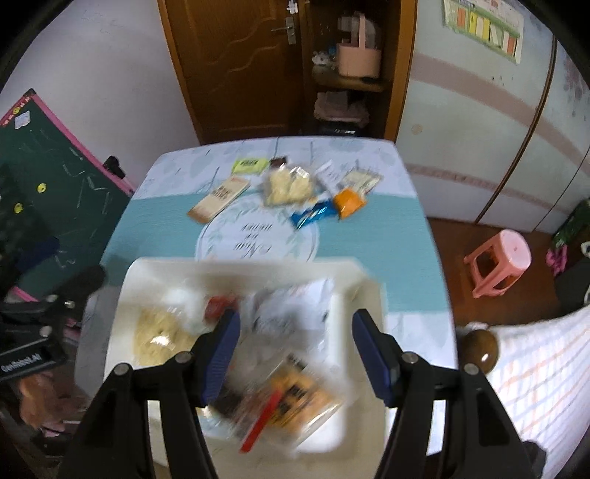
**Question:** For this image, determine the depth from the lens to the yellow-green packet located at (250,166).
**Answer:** Approximately 437mm.

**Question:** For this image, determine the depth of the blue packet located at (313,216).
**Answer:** Approximately 355mm.

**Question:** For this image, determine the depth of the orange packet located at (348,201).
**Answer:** Approximately 356mm.

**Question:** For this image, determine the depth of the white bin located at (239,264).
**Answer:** Approximately 245mm.

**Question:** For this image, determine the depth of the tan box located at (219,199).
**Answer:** Approximately 395mm.

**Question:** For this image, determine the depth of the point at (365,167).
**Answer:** Approximately 439mm.

